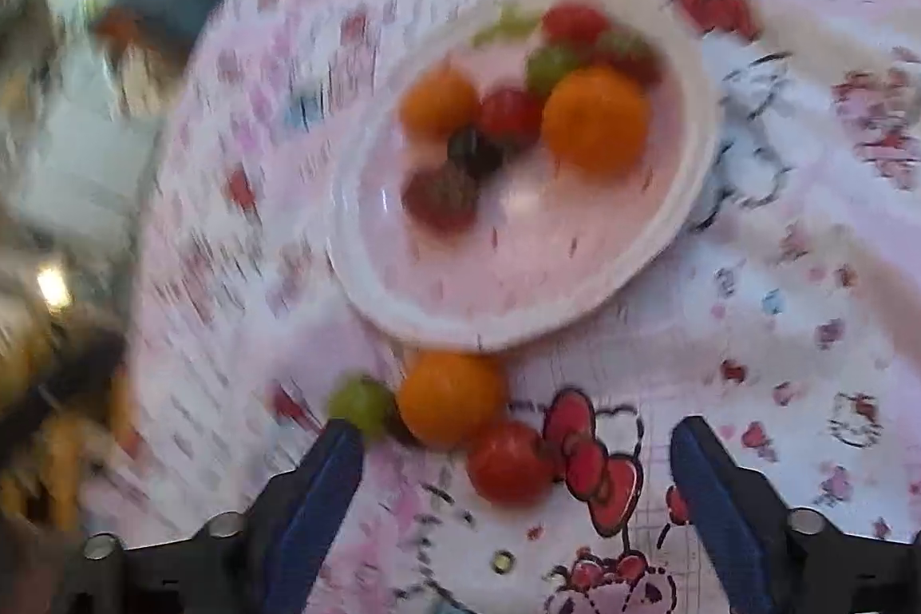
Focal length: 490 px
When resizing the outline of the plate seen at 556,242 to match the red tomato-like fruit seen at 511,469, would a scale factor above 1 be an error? Yes.
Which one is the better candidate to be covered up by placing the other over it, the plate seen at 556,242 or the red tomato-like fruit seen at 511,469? The red tomato-like fruit.
